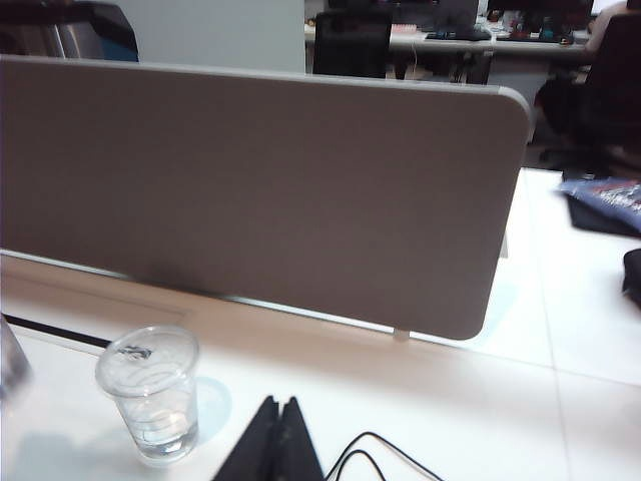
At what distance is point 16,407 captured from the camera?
21.42 inches

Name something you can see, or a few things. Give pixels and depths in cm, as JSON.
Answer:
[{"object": "labelled cup", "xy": [153, 392], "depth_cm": 42.1}]

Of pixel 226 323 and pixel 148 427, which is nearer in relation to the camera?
pixel 148 427

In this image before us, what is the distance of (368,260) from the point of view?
1.934ft

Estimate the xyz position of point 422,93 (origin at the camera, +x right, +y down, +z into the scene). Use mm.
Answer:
(98, -148, 467)

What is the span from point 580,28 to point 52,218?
374.9cm

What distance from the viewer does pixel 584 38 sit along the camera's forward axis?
3.169 m

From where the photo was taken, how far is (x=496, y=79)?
347.0 centimetres

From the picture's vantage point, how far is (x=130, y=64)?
56.0 centimetres

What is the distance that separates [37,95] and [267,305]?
1.404ft

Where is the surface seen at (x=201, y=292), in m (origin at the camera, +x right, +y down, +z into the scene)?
(-0.201, 0.086, 0.735)

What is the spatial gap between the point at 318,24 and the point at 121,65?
7.933 ft

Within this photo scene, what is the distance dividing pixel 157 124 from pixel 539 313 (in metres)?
0.607

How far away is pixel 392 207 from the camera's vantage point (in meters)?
0.541

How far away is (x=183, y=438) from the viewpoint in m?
0.482

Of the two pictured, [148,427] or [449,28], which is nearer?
[148,427]

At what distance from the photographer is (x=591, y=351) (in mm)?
628

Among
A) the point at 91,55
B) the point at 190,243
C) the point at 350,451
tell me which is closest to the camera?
the point at 350,451
